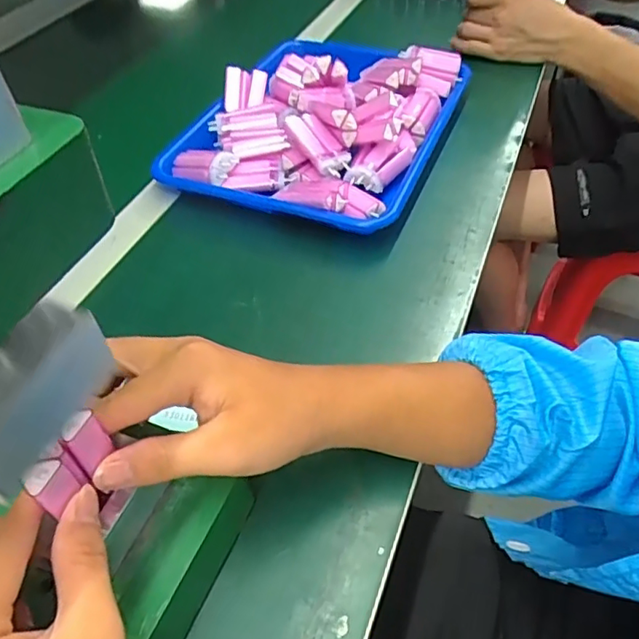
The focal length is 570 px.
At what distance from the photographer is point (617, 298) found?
134.6cm

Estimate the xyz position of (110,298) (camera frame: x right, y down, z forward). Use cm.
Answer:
(-16.8, -1.7, 45.6)

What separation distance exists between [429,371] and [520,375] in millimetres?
54

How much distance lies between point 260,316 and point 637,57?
1.830ft

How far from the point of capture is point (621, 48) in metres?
0.664

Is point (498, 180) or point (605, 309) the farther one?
point (605, 309)

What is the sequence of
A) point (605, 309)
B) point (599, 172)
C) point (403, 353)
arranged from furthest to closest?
point (605, 309), point (599, 172), point (403, 353)

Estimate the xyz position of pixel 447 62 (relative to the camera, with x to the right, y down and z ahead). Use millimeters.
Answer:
(141, -282, 623)

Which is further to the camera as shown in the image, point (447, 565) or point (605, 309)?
point (605, 309)

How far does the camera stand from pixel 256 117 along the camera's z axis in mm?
567

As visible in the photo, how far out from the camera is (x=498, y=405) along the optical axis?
1.097ft

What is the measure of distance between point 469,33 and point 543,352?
1.667ft

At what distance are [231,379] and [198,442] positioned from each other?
0.033 m

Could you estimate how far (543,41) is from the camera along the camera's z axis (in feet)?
2.257

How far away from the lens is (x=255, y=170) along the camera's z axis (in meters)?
0.535

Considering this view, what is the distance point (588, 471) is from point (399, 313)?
6.61 inches

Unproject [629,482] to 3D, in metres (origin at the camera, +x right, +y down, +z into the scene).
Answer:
(0.188, 0.098, 0.343)

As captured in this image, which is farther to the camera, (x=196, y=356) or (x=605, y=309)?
(x=605, y=309)

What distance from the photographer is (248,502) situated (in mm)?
338

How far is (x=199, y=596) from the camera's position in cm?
30.7

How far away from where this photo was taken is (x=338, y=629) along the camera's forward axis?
0.974 ft

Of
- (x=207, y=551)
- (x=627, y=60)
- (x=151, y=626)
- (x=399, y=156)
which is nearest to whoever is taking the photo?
(x=151, y=626)

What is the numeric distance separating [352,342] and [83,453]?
0.222 metres
